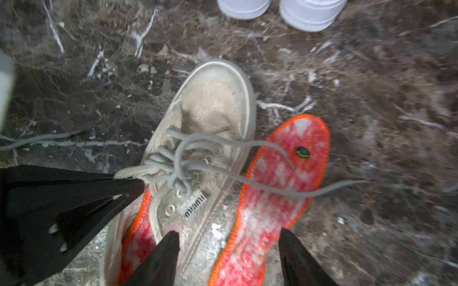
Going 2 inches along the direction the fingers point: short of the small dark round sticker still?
yep
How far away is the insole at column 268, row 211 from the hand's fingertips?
3.5 inches
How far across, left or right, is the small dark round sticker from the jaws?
3.5 inches to the right
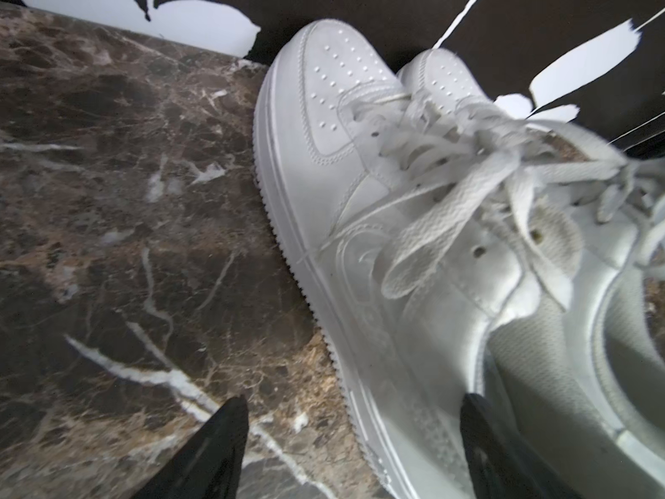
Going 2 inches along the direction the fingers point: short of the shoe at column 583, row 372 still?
nope
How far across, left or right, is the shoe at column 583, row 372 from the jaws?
3.7 inches to the right
